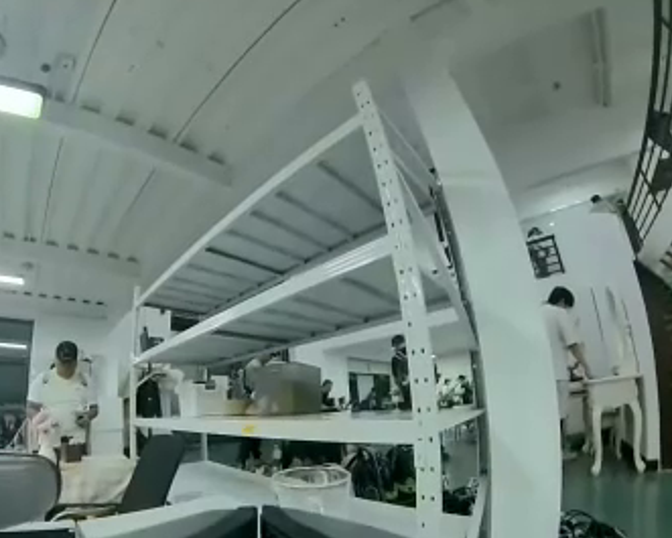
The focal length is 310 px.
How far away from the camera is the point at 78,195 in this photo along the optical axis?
210.2 centimetres

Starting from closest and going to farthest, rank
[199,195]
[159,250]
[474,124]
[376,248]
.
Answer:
[376,248] → [474,124] → [199,195] → [159,250]

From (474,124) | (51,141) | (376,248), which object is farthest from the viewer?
(51,141)

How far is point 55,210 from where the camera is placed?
213.4 centimetres

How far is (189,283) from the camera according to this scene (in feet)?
5.599

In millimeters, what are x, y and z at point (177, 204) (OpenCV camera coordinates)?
(-1360, -635, 2548)

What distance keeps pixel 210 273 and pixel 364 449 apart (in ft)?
5.260

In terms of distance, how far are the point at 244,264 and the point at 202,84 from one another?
3.664ft

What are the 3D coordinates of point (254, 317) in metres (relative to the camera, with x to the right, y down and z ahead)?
(-0.316, 0.184, 1.166)

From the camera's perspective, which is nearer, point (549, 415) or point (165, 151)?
point (549, 415)

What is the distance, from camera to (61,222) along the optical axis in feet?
7.489

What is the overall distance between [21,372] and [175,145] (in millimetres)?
4264

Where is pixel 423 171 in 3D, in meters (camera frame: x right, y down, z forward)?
(0.345, -0.388, 1.258)

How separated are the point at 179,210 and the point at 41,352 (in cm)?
340.2

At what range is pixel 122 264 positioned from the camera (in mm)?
3107

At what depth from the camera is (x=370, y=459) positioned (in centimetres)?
183.0

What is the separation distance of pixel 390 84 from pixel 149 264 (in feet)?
10.248

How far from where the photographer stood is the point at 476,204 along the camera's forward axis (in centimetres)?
109.1

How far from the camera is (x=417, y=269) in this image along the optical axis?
26.76 inches

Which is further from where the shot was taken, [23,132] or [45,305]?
[45,305]

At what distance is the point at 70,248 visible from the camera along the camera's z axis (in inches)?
104.72

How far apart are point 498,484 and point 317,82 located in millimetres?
2126

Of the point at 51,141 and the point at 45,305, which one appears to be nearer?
the point at 51,141
